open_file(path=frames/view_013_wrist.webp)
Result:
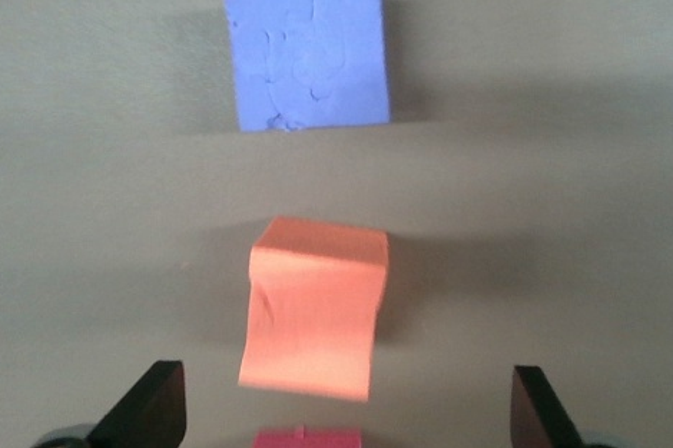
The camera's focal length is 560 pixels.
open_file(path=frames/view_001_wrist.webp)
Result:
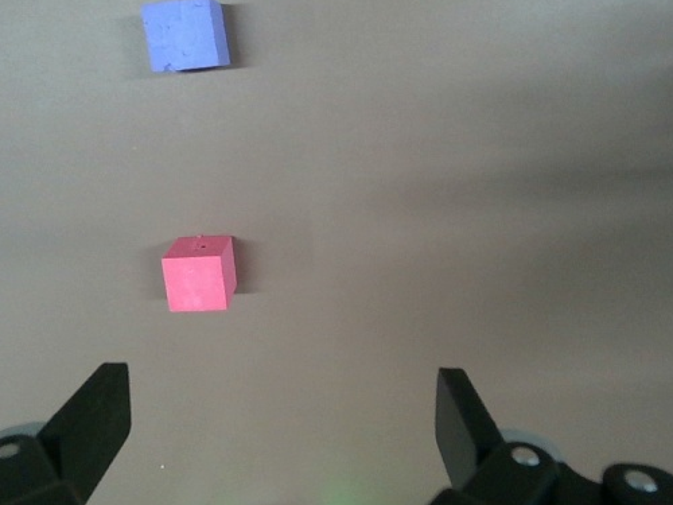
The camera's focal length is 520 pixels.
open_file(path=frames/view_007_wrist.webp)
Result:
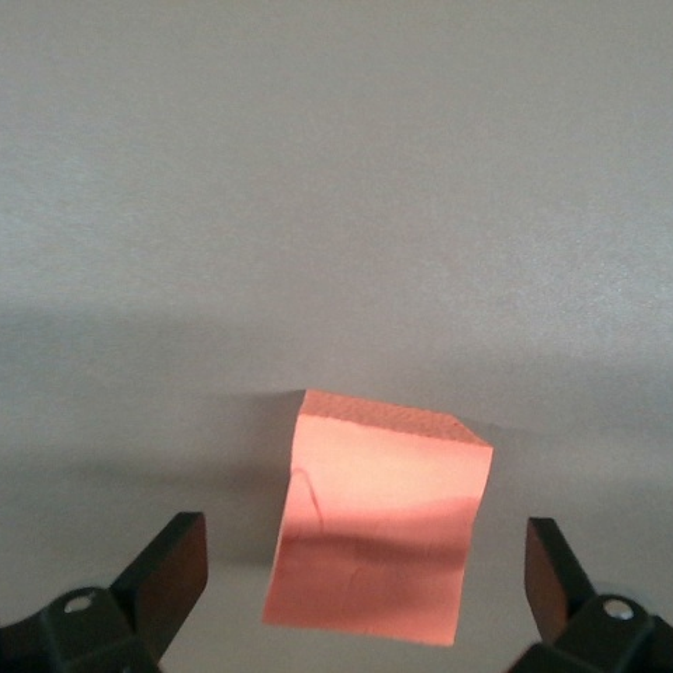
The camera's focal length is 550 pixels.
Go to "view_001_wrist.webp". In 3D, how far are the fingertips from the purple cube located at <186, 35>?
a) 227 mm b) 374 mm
b
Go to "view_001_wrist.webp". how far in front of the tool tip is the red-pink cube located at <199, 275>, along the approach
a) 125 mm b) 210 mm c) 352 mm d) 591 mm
c
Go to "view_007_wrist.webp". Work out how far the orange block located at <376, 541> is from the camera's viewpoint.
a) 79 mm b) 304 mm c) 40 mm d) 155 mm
d
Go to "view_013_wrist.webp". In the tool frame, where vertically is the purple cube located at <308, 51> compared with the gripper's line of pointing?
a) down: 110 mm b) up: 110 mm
b
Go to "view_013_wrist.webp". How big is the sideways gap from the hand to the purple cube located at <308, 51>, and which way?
Left: 20 mm
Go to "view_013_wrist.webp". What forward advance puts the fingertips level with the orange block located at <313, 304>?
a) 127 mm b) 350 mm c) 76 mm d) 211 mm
c
